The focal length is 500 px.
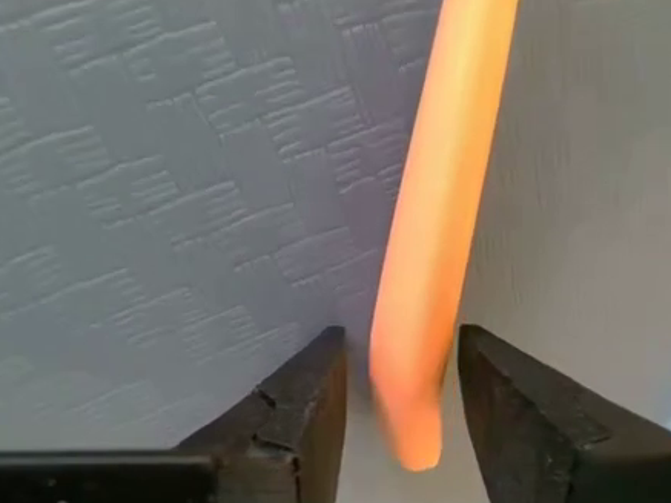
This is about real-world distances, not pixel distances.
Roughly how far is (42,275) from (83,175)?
0.068ft

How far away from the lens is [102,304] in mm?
97

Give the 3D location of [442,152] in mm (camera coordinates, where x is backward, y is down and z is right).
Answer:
(-87, -17, 19)

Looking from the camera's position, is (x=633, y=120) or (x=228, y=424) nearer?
(x=228, y=424)

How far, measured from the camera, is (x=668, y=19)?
3.96 inches

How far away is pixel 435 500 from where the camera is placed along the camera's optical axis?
0.506 feet

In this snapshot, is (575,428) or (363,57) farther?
(363,57)

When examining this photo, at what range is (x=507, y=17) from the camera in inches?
3.28

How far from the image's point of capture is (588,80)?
4.02 inches

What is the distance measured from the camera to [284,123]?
0.090 meters

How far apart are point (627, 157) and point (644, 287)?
4.5 centimetres

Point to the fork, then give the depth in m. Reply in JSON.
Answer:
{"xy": [432, 198], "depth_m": 0.089}

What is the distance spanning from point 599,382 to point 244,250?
0.398 ft

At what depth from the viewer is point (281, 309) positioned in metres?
0.108

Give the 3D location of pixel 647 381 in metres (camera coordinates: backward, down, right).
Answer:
(-0.157, 0.043, 0.103)

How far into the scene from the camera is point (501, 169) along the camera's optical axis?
0.348ft

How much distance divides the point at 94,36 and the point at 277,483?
70 mm

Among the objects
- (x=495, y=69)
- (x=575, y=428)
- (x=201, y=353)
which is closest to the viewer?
(x=575, y=428)
